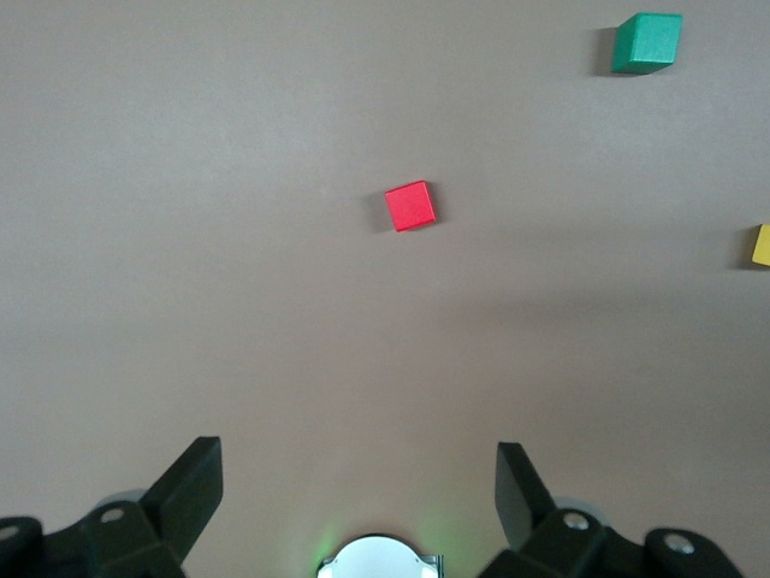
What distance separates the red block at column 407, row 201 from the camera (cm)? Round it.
roughly 55 cm
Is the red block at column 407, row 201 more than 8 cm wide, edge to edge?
no
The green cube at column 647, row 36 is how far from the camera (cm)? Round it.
roughly 50 cm
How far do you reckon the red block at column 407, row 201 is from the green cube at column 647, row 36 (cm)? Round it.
roughly 31 cm
